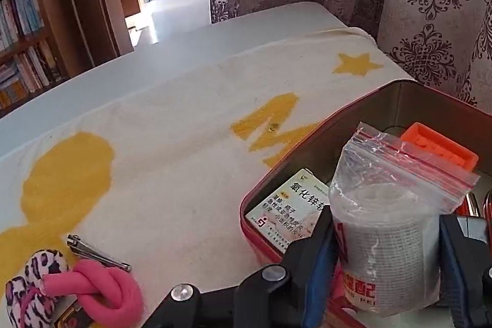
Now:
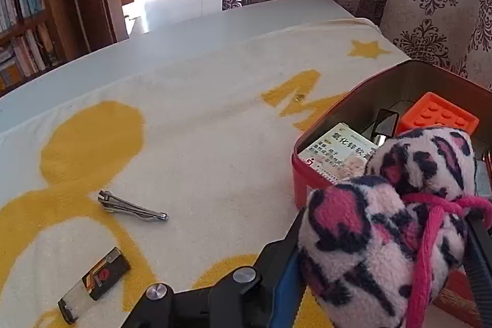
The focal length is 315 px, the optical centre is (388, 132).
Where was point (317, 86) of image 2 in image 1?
[294, 112]
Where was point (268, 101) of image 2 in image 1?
[238, 133]
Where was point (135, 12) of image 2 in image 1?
[142, 23]
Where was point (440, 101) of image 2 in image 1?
[430, 134]
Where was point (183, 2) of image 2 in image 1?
[190, 11]
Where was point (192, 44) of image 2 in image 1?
[170, 65]
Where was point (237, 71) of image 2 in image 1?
[210, 96]
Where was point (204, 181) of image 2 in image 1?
[166, 228]
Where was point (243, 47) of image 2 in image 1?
[220, 67]
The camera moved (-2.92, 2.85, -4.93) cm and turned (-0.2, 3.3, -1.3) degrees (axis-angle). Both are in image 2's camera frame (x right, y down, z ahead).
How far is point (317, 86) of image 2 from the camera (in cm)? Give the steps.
Match in image 1: (294, 112)
Lens distortion: small
Without the rotation = (294, 112) rotated by (0.2, -3.3, 1.3) degrees = (274, 108)
Shift in x = 274 - 317 = -43 px
Pixels from centre = 274 - 388 = -114 px
Depth = (focal length · move right - pixels from centre · move ahead) / shift = (315 · (-2.92) - (-114) · (-4.93)) / (-43) = (-919.8 - 562.02) / (-43) = -1481.82 / (-43) = 34.5 cm
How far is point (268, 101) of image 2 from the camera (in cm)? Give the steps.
Match in image 1: (238, 133)
Lens distortion: too large to triangulate
Depth ≈ 30.8 cm
